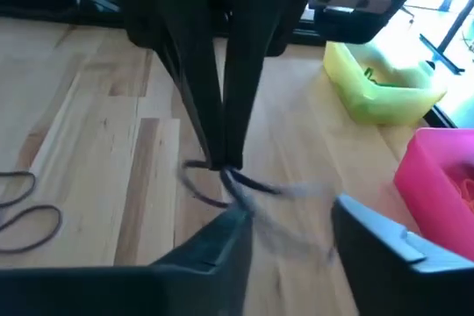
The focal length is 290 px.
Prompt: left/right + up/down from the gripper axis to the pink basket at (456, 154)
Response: right by 214 mm, down by 59 mm

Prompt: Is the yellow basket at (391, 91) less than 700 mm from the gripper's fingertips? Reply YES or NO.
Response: YES

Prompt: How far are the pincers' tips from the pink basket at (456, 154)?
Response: 317 mm

